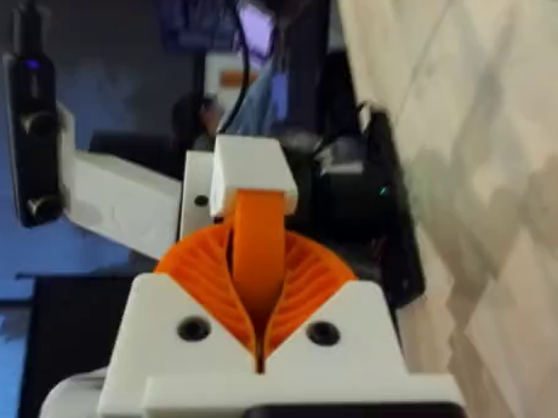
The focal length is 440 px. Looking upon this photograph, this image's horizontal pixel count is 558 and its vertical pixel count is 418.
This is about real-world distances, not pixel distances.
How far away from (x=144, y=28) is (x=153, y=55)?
0.161m

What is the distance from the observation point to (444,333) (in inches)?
13.91

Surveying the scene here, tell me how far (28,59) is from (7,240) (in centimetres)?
230.7

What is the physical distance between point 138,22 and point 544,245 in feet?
8.365

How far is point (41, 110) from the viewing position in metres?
0.257

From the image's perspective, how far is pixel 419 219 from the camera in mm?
399

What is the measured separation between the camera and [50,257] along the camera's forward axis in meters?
2.199

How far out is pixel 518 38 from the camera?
0.904 ft

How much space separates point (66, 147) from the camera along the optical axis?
278 mm

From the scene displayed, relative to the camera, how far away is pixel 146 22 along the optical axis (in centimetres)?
239.5

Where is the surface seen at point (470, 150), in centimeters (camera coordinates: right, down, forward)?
(13.5, -4.1, 32.4)

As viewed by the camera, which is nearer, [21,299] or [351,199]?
[351,199]

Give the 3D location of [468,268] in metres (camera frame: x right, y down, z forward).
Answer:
(0.133, 0.042, 0.323)

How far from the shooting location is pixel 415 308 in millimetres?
404

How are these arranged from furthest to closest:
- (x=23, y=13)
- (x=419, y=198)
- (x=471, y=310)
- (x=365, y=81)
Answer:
(x=365, y=81), (x=419, y=198), (x=471, y=310), (x=23, y=13)

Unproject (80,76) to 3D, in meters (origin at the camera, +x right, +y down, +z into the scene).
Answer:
(-1.061, -0.709, 2.304)

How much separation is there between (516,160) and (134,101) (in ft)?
7.617

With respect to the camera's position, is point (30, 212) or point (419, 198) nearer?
point (30, 212)

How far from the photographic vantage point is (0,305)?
2169mm

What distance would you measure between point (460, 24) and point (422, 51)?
0.198ft

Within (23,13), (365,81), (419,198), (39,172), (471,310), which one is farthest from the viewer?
(365,81)

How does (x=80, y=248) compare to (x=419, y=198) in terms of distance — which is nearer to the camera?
(x=419, y=198)

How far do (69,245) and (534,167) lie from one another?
7.583 feet
